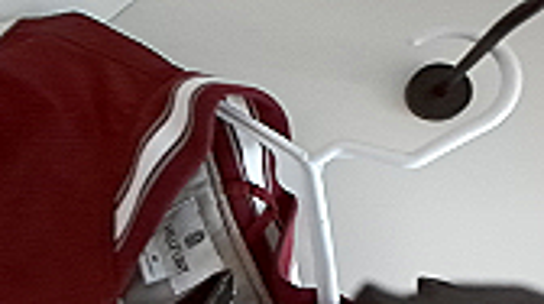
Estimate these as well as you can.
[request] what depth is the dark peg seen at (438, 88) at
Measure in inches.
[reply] about 8.9in
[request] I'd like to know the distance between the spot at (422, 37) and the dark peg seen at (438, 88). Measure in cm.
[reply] about 4.9cm
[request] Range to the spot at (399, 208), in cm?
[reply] about 23.3cm
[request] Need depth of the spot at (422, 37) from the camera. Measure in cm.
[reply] about 24.0cm
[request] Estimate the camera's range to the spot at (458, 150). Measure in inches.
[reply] about 9.1in
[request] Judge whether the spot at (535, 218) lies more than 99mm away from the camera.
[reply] yes
